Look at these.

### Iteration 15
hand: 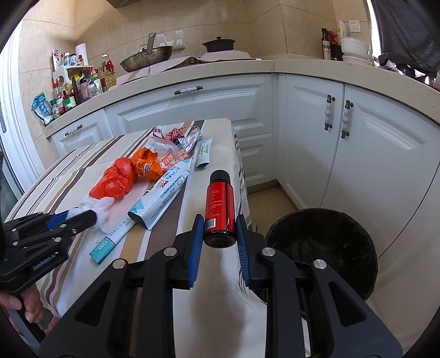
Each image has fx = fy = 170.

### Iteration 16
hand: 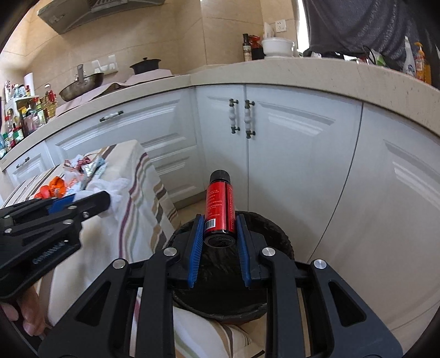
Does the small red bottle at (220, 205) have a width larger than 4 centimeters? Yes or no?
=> no
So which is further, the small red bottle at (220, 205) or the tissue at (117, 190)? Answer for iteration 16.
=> the tissue
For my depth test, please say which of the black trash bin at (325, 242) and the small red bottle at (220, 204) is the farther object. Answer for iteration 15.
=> the black trash bin
